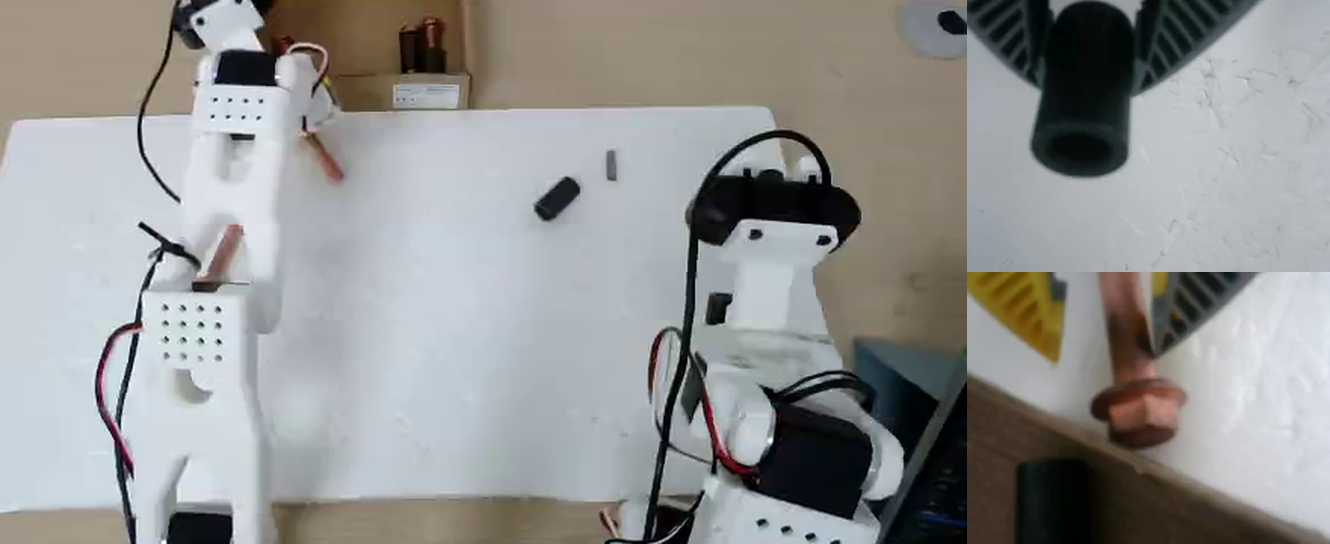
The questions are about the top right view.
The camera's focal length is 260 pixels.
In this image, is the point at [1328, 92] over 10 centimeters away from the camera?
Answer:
Yes
